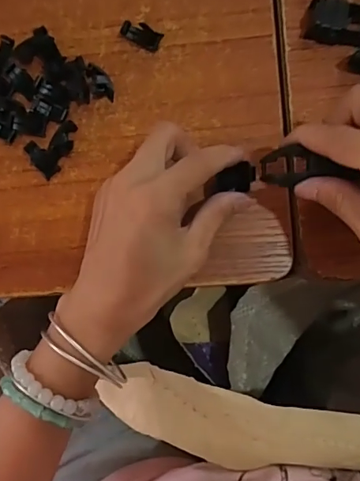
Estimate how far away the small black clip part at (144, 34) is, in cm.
30.1
